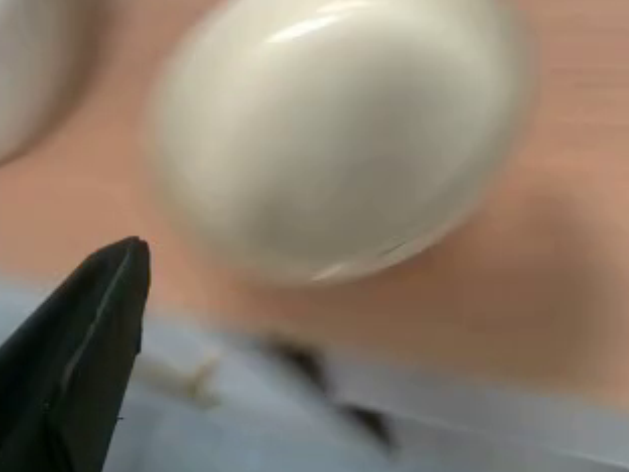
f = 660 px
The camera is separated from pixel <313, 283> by 23.4 centimetres.
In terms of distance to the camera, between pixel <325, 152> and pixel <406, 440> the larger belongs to pixel <406, 440>.
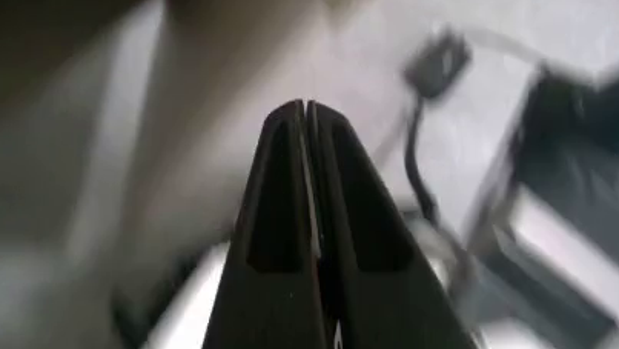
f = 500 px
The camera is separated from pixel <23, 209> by 65.5 centimetres.
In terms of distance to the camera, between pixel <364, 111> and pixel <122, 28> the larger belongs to pixel <364, 111>.
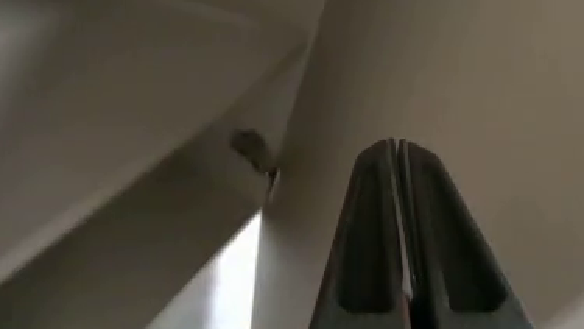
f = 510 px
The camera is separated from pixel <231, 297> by 74.4 centimetres.
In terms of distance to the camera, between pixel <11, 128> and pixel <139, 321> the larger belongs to pixel <139, 321>.
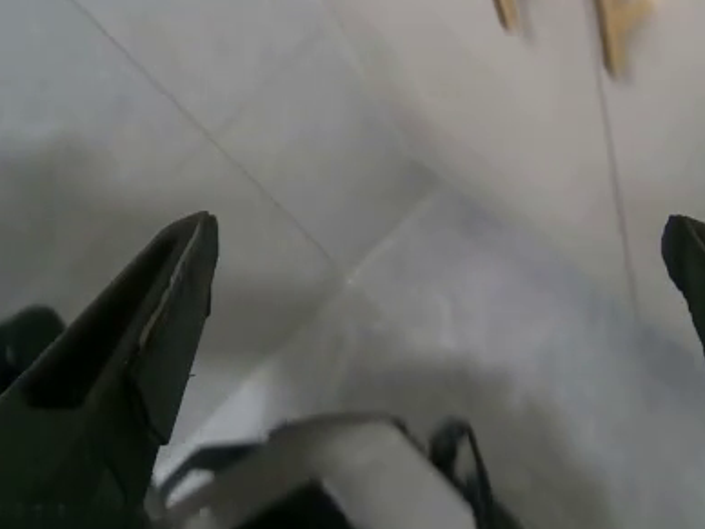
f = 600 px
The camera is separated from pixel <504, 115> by 57.4 centimetres.
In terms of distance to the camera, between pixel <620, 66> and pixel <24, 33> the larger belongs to pixel <24, 33>.
